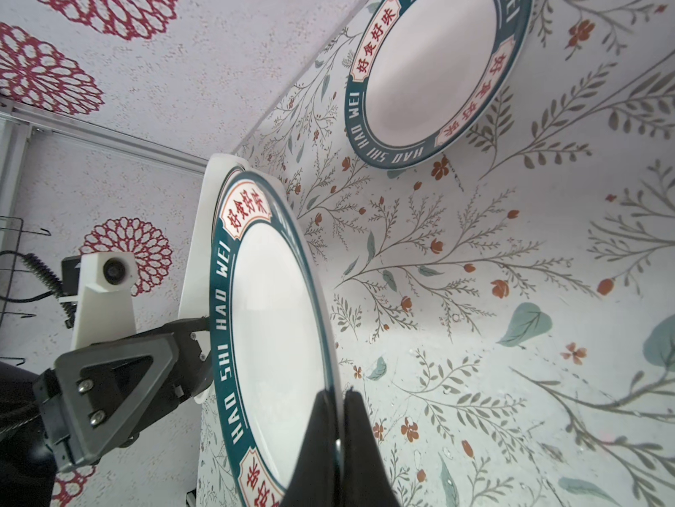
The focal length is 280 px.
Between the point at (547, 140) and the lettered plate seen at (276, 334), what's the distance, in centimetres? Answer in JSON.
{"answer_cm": 20.1}
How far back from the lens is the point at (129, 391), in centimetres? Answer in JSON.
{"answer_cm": 21.4}
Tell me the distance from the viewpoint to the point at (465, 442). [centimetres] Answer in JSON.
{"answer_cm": 19.7}
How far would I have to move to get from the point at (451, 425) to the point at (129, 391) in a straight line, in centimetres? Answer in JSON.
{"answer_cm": 23.8}
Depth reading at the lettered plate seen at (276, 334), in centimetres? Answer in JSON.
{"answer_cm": 16.4}
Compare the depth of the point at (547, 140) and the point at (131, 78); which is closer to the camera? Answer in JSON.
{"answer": "point at (547, 140)"}
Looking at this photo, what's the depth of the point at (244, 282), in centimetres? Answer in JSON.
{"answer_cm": 18.4}
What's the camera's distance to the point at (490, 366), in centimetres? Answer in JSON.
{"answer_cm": 19.0}
